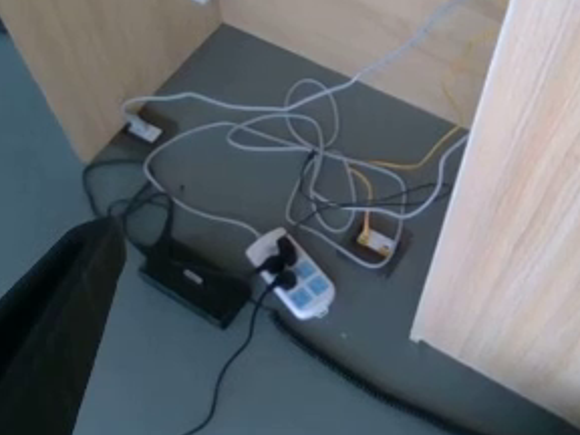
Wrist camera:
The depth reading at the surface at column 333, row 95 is 131.3 cm.
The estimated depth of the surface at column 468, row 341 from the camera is 94.9 cm.
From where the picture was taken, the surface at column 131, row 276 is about 117.9 cm away.
